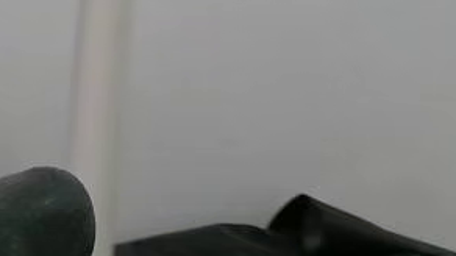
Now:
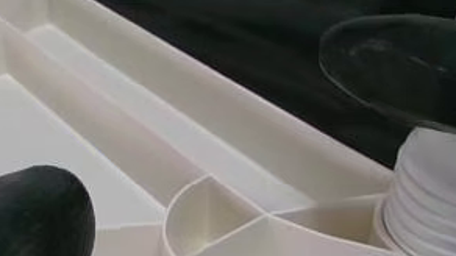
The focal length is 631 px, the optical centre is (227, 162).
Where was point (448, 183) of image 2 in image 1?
out of view
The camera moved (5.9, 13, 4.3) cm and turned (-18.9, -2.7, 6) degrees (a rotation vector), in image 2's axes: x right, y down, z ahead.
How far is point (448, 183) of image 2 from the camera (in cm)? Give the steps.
Same point in image 1: out of view, so can't triangulate
Estimated depth: about 18.8 cm
